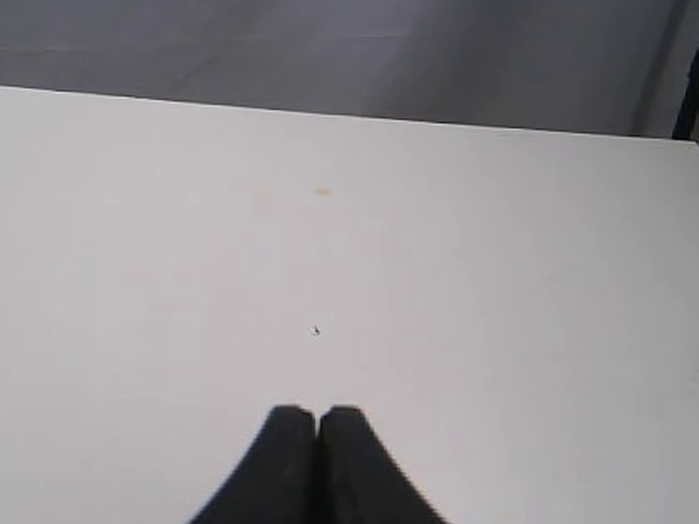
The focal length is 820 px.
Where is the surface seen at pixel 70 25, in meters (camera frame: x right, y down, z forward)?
(-0.348, -0.294, 1.020)

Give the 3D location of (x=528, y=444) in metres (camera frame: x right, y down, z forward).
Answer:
(0.079, 0.081, 0.369)

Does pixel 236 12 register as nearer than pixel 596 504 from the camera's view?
No

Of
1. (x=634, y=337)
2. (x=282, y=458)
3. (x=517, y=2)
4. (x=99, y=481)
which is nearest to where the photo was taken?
(x=282, y=458)

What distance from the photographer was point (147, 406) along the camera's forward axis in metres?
0.356

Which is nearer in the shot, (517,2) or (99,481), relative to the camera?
(99,481)

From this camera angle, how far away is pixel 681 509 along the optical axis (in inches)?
13.79

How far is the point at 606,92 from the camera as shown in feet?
3.437

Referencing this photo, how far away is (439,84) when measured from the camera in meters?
1.024

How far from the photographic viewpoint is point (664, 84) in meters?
1.035

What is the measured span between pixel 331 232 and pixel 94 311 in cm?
15.2

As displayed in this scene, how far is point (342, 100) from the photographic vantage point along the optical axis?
3.438ft

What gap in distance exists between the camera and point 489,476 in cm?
35.0

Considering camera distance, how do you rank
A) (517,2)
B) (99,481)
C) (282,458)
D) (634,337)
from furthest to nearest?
(517,2), (634,337), (99,481), (282,458)

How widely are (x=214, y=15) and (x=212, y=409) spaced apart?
75.1cm

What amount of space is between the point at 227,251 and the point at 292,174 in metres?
0.103

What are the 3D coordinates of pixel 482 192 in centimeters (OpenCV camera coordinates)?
(8.9, -4.6, 55.4)

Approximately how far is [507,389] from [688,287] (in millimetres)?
158

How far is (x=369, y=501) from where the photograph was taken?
8.8 cm

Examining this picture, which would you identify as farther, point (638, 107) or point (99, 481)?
point (638, 107)

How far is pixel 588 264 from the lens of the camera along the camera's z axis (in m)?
0.497

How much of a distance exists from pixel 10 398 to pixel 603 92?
877 millimetres
